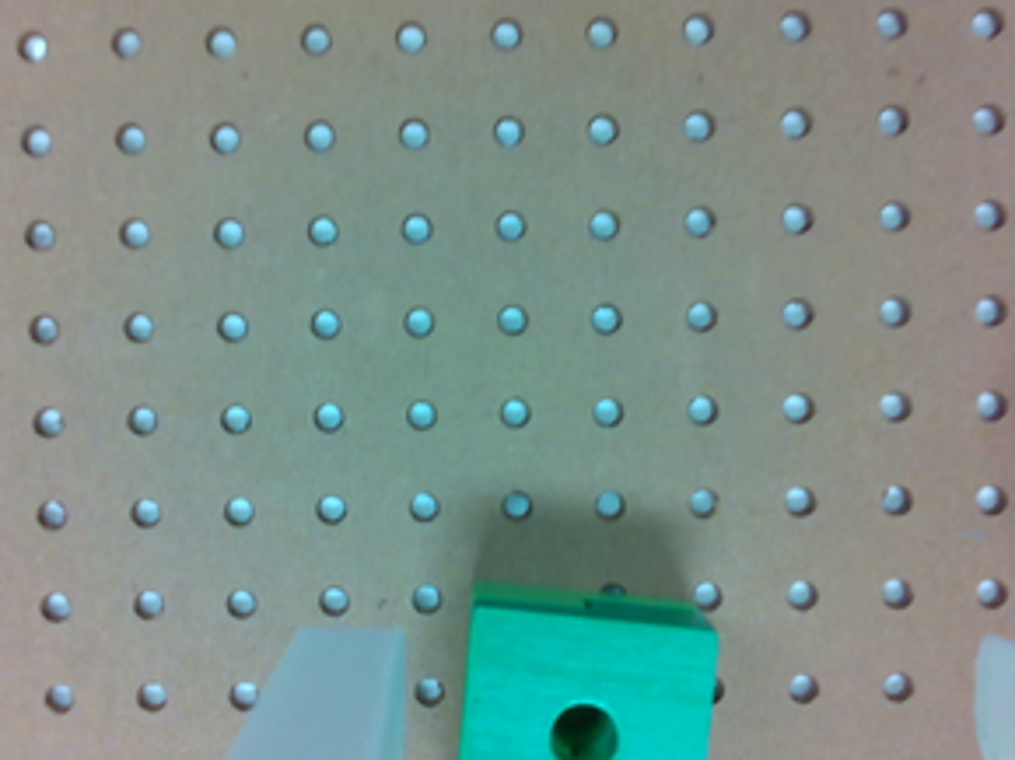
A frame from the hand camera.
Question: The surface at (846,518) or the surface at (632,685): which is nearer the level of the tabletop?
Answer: the surface at (846,518)

